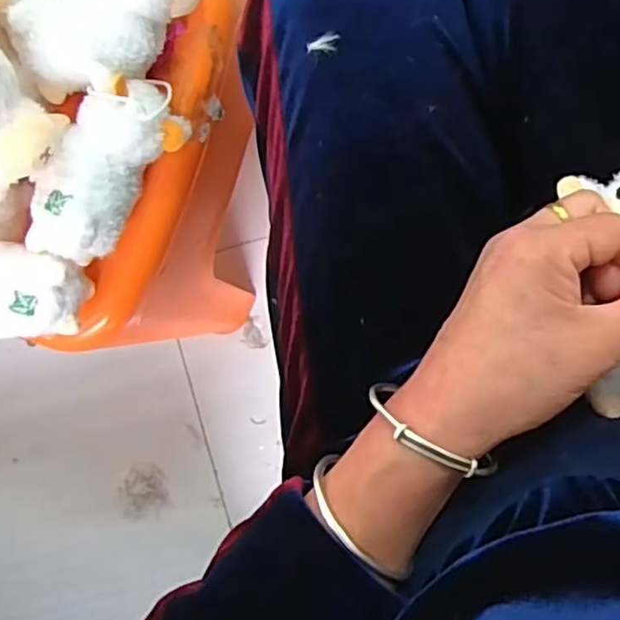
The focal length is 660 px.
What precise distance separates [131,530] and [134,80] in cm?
61.0

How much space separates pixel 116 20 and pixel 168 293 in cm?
21.5

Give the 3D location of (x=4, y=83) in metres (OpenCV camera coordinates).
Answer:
(-0.176, -0.131, 0.374)

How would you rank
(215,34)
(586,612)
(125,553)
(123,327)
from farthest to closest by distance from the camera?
(125,553) → (123,327) → (215,34) → (586,612)

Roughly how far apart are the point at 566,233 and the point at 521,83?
0.106 meters

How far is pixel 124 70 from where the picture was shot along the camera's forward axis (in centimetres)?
41.9

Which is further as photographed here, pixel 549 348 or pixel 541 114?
pixel 541 114

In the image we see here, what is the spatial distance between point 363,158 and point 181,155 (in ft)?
0.611

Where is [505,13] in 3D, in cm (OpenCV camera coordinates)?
(10.0, -15.2, 32.0)

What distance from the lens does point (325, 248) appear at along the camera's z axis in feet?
1.136

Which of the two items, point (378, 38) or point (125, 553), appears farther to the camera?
point (125, 553)

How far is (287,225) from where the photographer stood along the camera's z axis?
36.0cm

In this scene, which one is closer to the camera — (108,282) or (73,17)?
(73,17)

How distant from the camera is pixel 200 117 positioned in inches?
18.29

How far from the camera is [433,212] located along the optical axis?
337 mm

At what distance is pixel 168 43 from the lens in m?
0.447

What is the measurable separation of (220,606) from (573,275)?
21.9cm

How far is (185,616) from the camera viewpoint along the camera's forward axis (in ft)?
1.073

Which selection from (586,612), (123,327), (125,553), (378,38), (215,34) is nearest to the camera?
(586,612)

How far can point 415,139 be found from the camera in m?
0.329

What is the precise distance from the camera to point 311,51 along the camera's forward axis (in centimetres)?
32.0

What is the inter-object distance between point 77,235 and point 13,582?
0.693m

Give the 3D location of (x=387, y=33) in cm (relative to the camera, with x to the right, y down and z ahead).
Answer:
(3.9, -13.9, 31.7)
